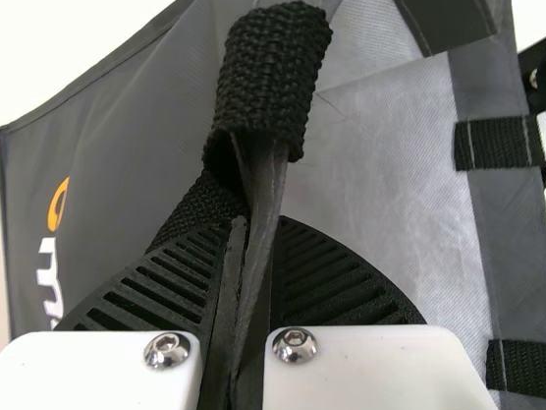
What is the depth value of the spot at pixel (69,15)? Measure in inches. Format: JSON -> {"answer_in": 21.2}
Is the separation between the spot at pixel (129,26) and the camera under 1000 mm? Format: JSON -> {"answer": true}
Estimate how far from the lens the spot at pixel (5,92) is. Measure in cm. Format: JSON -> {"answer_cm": 46.8}
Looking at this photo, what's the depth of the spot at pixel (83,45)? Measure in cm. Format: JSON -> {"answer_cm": 53.9}
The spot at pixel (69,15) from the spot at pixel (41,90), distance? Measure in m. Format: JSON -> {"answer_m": 0.130}
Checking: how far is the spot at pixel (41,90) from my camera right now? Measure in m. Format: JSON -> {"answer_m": 0.491}
